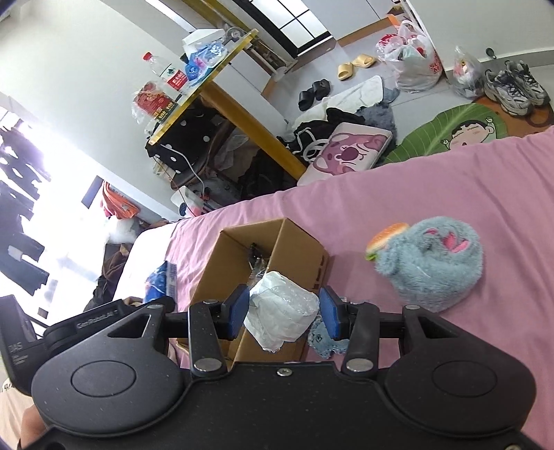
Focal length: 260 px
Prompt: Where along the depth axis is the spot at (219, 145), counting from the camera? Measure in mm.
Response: About 1393 mm

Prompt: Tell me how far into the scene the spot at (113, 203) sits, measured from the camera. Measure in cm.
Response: About 184.7 cm

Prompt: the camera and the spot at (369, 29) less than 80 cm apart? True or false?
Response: False

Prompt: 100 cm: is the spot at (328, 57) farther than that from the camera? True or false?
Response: True

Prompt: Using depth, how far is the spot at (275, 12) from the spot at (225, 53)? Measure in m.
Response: About 2.370 m

